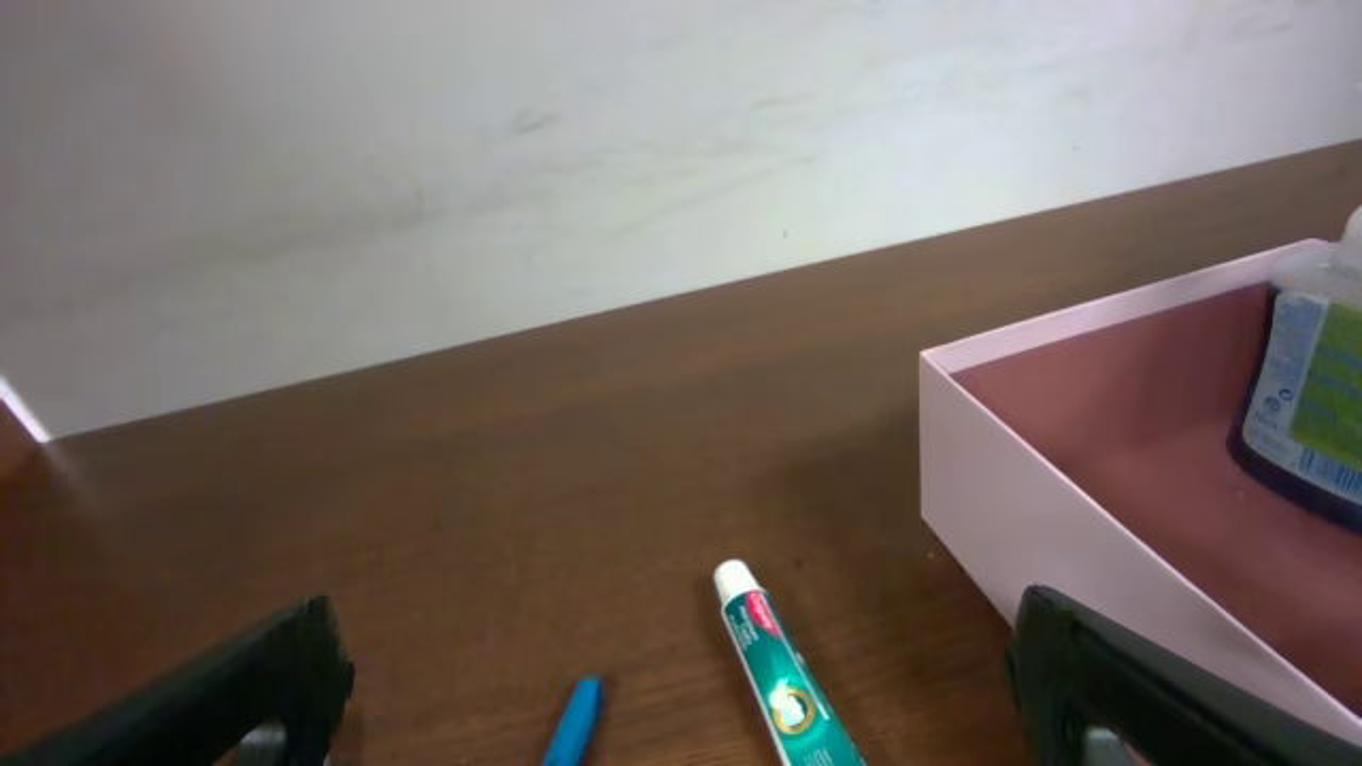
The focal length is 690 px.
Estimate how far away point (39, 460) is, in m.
0.57
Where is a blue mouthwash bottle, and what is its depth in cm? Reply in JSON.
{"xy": [1299, 424], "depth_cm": 28.1}
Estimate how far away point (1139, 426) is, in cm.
33.2
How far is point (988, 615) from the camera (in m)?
0.28
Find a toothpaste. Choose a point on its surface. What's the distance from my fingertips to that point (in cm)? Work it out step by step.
Where the fingertips would meet: pixel (676, 629), depth ≈ 9.5 cm
Toothpaste: pixel (805, 730), depth ≈ 23.5 cm
Ahead = object depth - fingertip depth = 23.5 - 9.5 = 14.0 cm
Right of the fingertips ≈ 4.3 cm
Down from the fingertips ≈ 8.4 cm
Total distance = sqrt(ahead^2 + right^2 + down^2) = sqrt(14.0^2 + 4.3^2 + 8.4^2) = 16.9 cm
